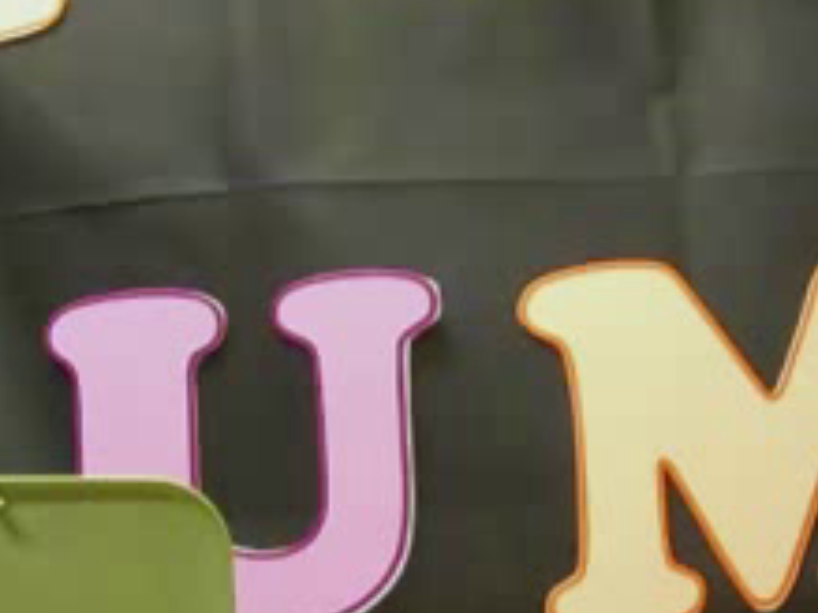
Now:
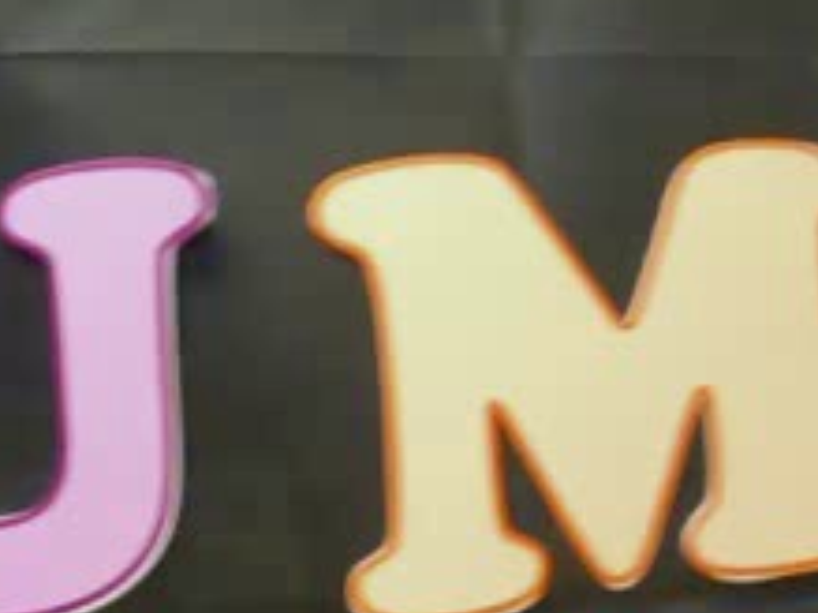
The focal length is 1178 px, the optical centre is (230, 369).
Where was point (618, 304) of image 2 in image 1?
[767, 379]
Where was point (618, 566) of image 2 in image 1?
[764, 593]
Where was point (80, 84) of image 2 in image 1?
[333, 207]
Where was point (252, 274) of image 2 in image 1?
[472, 360]
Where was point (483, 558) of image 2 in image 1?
[653, 586]
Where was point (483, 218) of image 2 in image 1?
[657, 311]
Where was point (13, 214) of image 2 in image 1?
[283, 313]
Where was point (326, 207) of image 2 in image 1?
[530, 305]
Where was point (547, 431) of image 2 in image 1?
[706, 484]
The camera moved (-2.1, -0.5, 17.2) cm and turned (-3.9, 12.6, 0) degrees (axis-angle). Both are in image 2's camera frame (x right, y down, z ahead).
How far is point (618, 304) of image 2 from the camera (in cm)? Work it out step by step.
In image 1: (767, 379)
Lens distortion: too large to triangulate
Estimated depth ≈ 63.0 cm
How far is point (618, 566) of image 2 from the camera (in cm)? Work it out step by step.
In image 1: (764, 593)
Lens distortion: too large to triangulate
Estimated depth ≈ 61.4 cm
